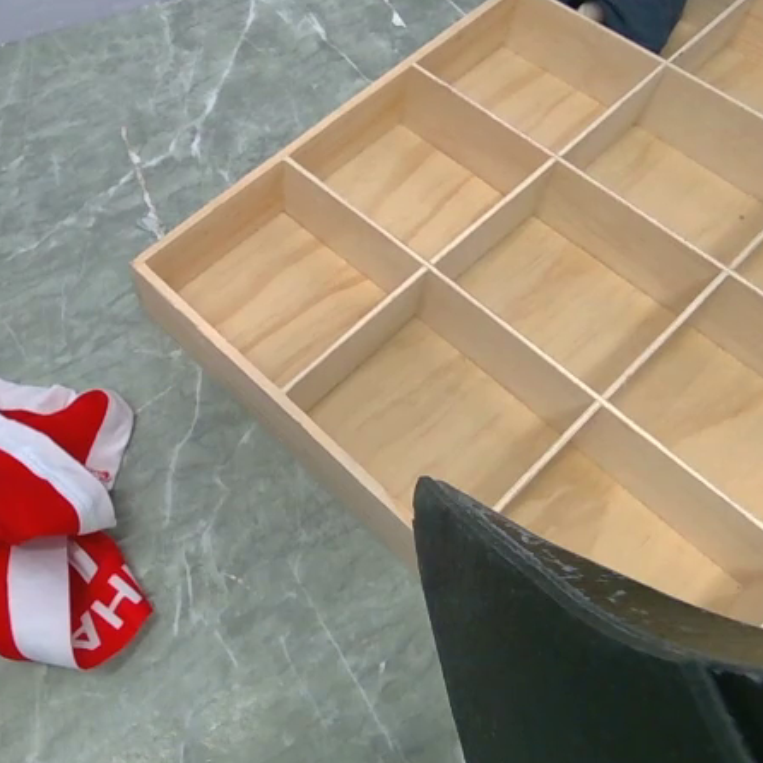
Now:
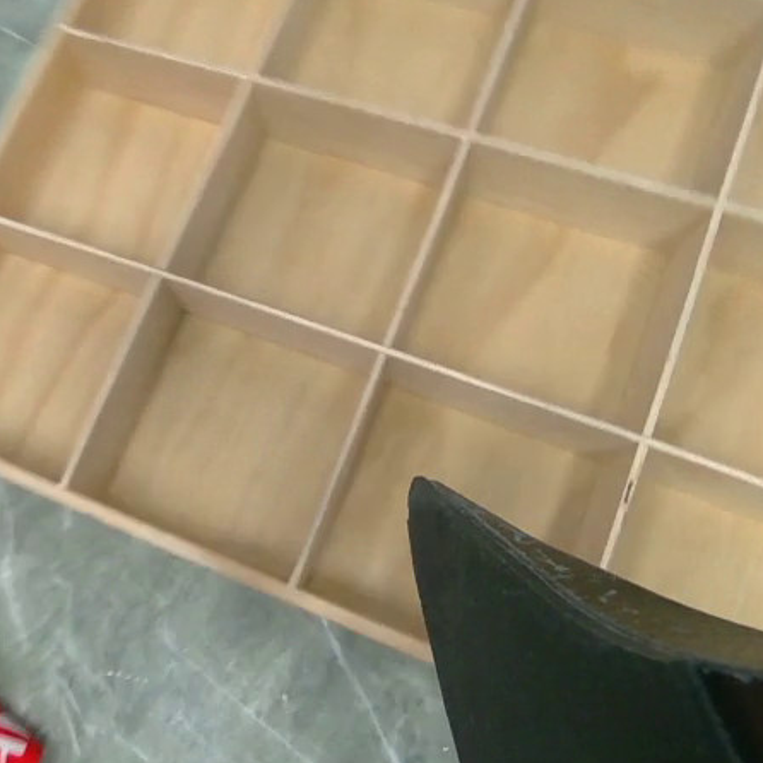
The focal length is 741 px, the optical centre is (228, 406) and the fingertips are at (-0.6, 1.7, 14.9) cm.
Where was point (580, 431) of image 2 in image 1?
[748, 542]
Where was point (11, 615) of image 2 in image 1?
[165, 491]
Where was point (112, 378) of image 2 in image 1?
[348, 334]
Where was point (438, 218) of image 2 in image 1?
[672, 329]
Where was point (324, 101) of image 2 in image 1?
[613, 198]
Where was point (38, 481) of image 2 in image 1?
[263, 379]
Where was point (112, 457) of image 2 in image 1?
[316, 397]
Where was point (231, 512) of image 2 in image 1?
[401, 484]
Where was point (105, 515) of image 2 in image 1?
[312, 430]
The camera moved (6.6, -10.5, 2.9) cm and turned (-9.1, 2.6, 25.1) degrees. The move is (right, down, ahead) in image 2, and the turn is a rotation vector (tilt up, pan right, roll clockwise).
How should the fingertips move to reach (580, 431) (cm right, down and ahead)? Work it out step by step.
Match in image 1: (748, 542)
Lens distortion: small
With the camera's turn undone = (748, 542) rotated by (9.1, -2.6, -25.1) degrees = (687, 205)
Parallax in y = 205 - 431 = -226 px
Pixels from centre = 205 - 406 = -201 px
Depth = (focal length * move down - pixels from centre * move ahead) / parallax = (741 * (-10.5) - (-201) * 2.9) / (-226) = (-7780.5 - (-582.9)) / (-226) = -7197.6 / (-226) = 31.8 cm
Right of the camera = (x - centre x) * depth / focal length = (580 - 228) * 31.8 / 741 = 15.1 cm
Down from the camera = (y - centre y) * depth / focal length = (431 - 406) * 31.8 / 741 = 1.1 cm
From the fingertips = (right, down, depth) - fingertips = (15.1, 1.1, 31.8) - (-0.6, 1.7, 14.9) = (15.7, -0.6, 16.9) cm
Is that point where the fingertips would close? no
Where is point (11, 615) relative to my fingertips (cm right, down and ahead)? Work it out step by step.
Match in image 1: (165, 491)
Lens distortion: small
With the camera's turn undone = (165, 491) rotated by (9.1, -2.6, -25.1) degrees = (149, 403)
Parallax in y = 403 - 615 = -212 px
Pixels from centre = 403 - 406 = -3 px
Depth = (focal length * move down - pixels from centre * move ahead) / parallax = (741 * (-10.5) - (-3) * 2.9) / (-212) = (-7780.5 - (-8.7)) / (-212) = -7771.8 / (-212) = 36.7 cm
Right of the camera = (x - centre x) * depth / focal length = (11 - 228) * 36.7 / 741 = -10.7 cm
Down from the camera = (y - centre y) * depth / focal length = (615 - 406) * 36.7 / 741 = 10.4 cm
From the fingertips = (right, down, depth) - fingertips = (-10.7, 10.4, 36.7) - (-0.6, 1.7, 14.9) = (-10.1, 8.7, 21.8) cm
Is that point where the fingertips would close? no
